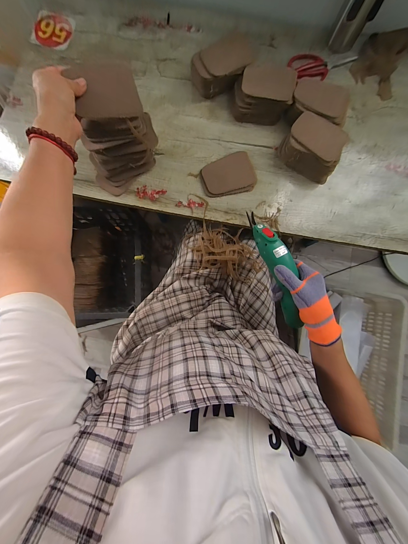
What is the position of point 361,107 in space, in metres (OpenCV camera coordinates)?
(0.426, -0.444, 0.531)

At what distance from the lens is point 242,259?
19.05 inches

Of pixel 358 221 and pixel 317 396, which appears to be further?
pixel 358 221

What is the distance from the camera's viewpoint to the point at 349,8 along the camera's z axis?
0.487 m

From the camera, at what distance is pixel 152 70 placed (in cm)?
53.1

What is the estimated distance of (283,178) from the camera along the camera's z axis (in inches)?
19.49

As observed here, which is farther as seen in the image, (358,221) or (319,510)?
(358,221)

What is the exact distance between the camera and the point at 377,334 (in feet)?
2.515

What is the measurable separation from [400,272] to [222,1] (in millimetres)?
1228

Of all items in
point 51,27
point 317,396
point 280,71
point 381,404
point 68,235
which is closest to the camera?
point 317,396

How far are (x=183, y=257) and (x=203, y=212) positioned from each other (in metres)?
0.121

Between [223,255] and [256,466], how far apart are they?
13.74 inches

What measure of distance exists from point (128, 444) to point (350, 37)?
0.962 meters

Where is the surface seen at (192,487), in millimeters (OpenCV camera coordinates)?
(-8, 149, 136)

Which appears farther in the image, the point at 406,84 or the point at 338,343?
the point at 406,84

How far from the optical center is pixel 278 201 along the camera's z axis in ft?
1.591

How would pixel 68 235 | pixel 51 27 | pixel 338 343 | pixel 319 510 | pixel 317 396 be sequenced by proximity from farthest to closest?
pixel 51 27 > pixel 338 343 > pixel 68 235 > pixel 317 396 > pixel 319 510

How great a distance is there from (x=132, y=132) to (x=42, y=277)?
12.39 inches

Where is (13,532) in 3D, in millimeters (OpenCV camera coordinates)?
(-91, 124, 94)

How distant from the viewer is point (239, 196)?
0.483 metres

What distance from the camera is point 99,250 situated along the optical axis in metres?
0.709

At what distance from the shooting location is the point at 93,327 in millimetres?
803

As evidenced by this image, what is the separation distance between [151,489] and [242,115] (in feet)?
2.205
